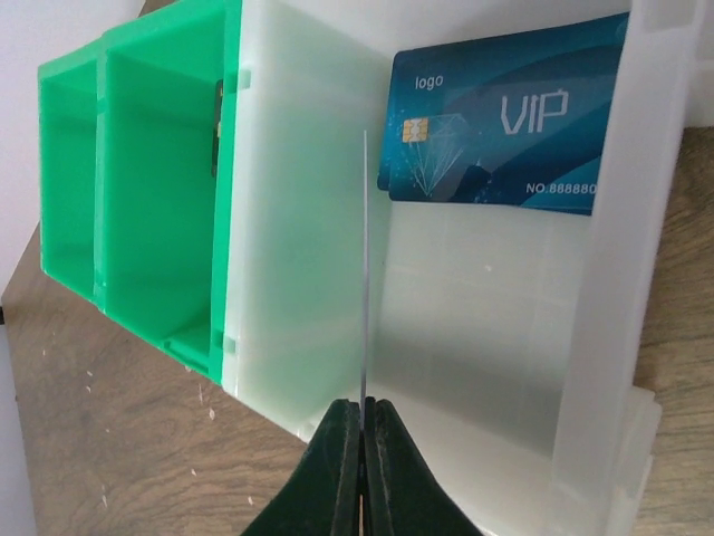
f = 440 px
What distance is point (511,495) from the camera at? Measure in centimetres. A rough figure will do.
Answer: Close to 17 cm.
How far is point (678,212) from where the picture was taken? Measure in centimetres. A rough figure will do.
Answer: I'd say 13 cm.
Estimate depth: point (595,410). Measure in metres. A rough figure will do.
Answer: It's 0.08 m away.
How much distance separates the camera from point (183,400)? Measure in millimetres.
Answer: The depth is 346 mm.
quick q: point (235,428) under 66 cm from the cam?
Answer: Yes
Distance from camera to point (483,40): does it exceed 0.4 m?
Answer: No
